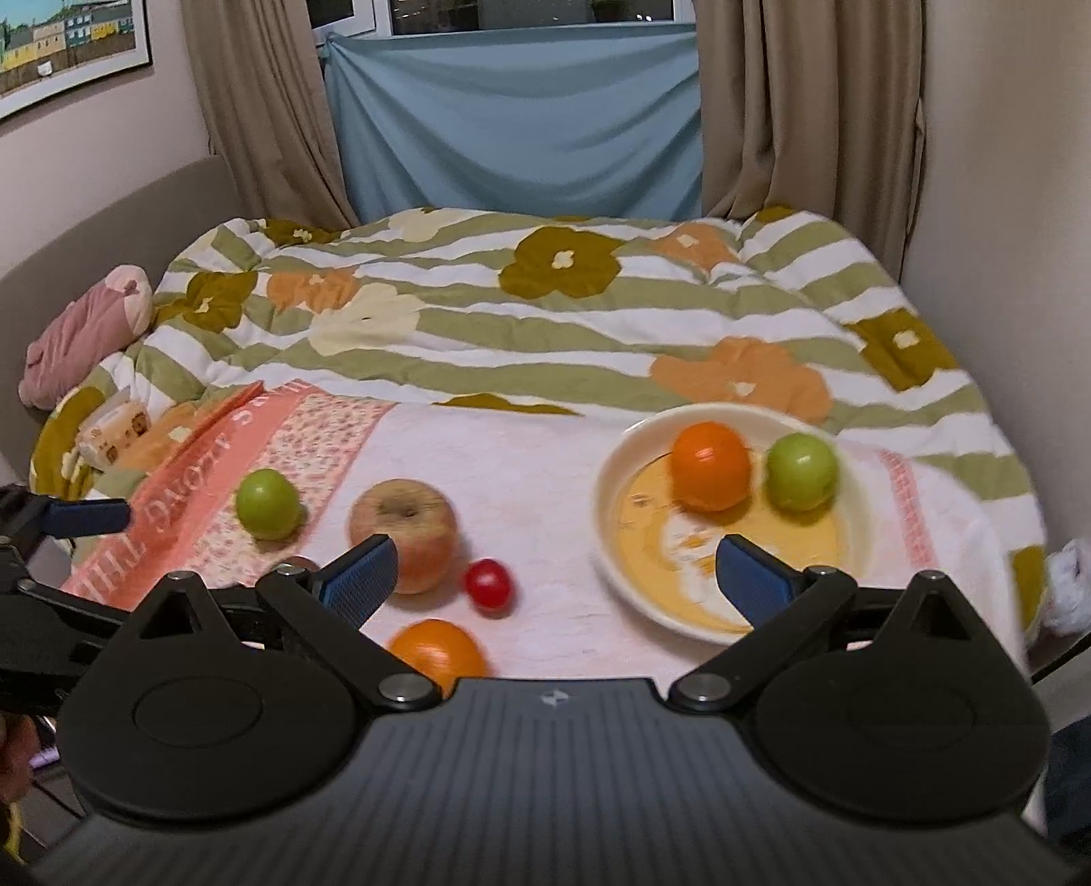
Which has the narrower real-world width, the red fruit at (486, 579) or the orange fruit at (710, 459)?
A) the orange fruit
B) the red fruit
B

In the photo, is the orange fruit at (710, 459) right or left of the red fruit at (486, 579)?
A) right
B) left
A

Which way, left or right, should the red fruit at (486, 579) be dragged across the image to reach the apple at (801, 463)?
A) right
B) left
A

